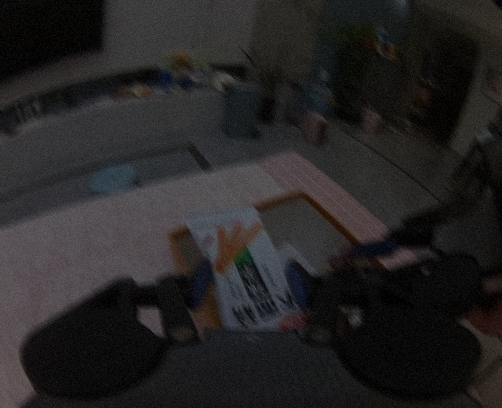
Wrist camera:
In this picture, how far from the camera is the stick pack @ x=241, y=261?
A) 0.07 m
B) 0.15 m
B)
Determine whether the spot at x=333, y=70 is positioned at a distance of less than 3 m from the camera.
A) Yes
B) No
A)
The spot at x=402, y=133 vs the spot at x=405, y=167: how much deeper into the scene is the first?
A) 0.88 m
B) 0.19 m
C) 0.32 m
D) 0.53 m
A)
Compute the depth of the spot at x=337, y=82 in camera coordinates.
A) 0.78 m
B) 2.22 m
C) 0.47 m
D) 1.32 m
B)
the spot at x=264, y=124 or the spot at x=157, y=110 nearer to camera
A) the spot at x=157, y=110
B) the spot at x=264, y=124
A)
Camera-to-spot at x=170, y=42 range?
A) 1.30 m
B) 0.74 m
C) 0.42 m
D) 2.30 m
A)
